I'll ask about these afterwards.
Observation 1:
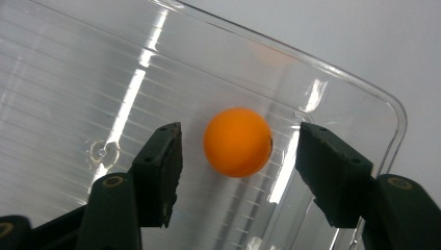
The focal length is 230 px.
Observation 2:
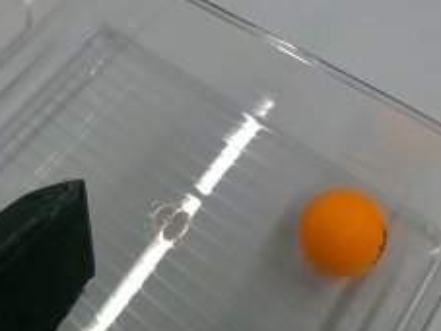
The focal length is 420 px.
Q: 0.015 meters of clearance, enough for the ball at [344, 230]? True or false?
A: False
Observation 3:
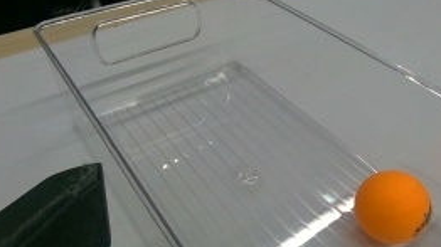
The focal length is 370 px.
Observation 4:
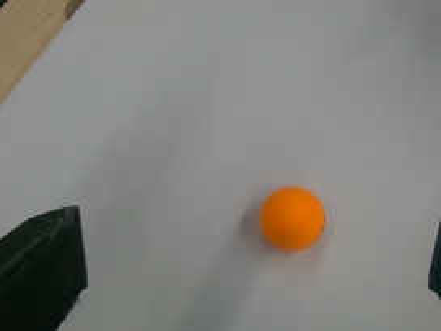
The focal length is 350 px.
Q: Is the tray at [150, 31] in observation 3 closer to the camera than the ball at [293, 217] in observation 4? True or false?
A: False
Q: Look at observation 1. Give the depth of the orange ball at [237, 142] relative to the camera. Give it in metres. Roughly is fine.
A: 0.12 meters
